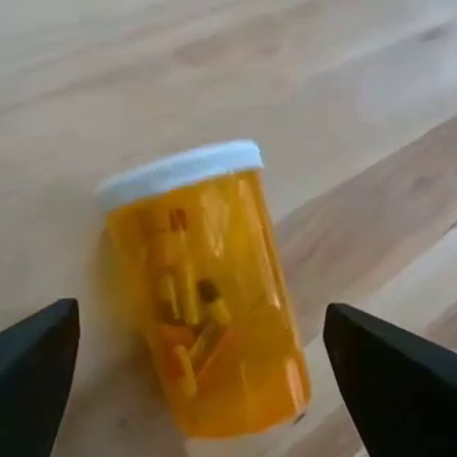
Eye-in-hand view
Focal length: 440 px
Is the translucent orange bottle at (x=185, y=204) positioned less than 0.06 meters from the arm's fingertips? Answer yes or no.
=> Yes
